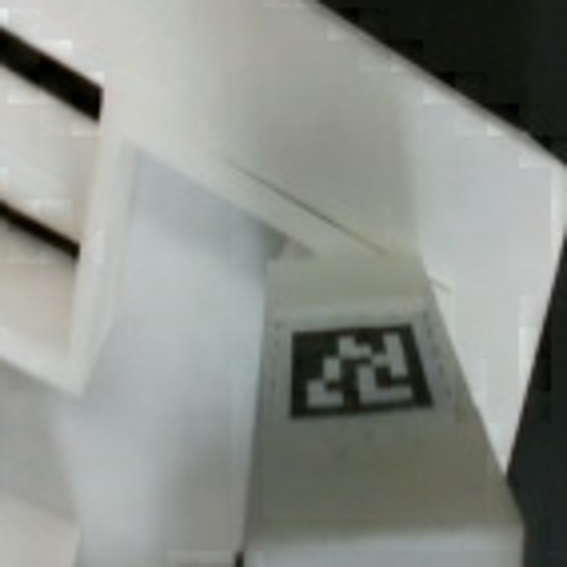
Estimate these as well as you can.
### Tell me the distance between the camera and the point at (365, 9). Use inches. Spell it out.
six inches

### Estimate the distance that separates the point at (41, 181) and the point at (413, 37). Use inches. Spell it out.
three inches

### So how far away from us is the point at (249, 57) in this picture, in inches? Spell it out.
five inches

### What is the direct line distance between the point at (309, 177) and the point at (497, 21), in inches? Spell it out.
two inches

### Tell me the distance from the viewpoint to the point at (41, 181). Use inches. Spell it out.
five inches

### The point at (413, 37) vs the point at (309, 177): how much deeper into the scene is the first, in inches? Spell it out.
one inch

